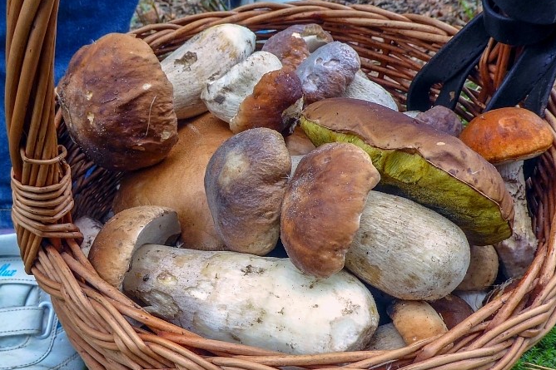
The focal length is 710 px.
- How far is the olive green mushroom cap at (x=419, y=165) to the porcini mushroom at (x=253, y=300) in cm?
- 11.6 cm.
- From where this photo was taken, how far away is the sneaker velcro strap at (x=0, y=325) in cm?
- 52.0 cm.
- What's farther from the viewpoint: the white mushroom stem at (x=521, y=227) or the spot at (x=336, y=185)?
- The white mushroom stem at (x=521, y=227).
